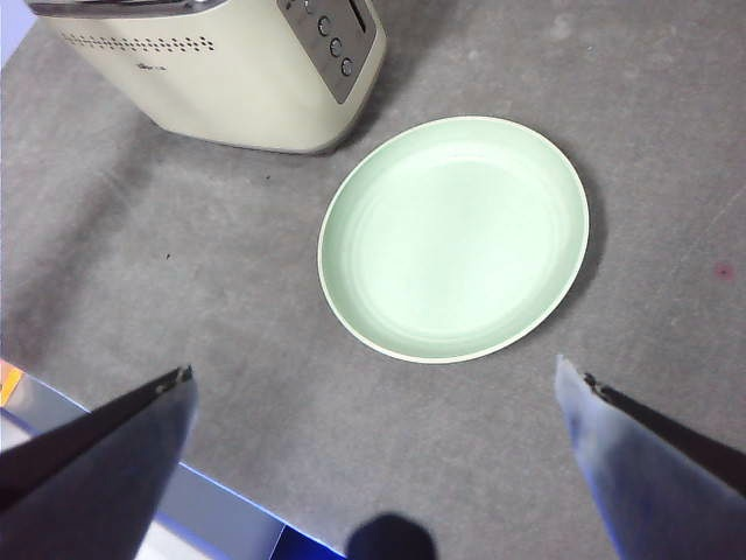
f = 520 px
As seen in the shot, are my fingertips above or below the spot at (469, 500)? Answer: Above
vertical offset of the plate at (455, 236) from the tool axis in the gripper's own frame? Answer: Down 4.1 centimetres
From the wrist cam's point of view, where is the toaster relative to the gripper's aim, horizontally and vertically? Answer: Left 8.2 centimetres / up 7.1 centimetres
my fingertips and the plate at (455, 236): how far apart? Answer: 27.3 centimetres
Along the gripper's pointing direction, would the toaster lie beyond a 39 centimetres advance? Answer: No
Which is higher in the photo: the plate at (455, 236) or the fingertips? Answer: The plate at (455, 236)
